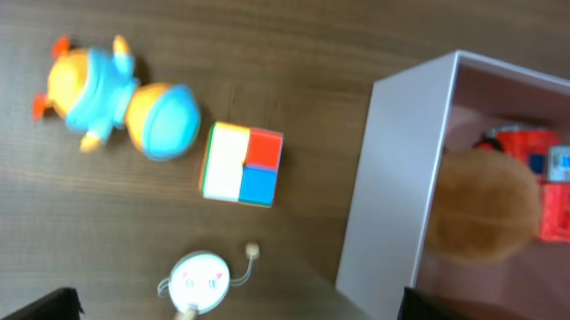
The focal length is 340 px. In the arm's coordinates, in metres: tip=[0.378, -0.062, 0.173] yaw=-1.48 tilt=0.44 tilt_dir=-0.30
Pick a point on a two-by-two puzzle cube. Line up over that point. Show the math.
Two-by-two puzzle cube: pixel (244, 152)
Spot straight below the gripper: (200, 214)
Offset right in the picture ≈ 0.027 m
Offset up in the picture ≈ 0.050 m
Picture right, in the arm's axes = (cos(yaw), sin(yaw)) = (cos(-1.48), sin(-1.48)) = (0.091, -0.996)
Picture up, in the arm's axes = (-sin(yaw), cos(yaw)) = (0.996, 0.091)
Move = offset right × picture right + offset up × picture up = 0.027 × (0.091, -0.996) + 0.050 × (0.996, 0.091) = (0.052, -0.022) m
Target = tip + move = (0.378, -0.062) + (0.052, -0.022) = (0.430, -0.084) m
Distance to move = √(0.052² + (-0.022)²) = 0.056 m
Lined up before the move (within 0.02 m)? 0.056 ≥ 0.02, so no
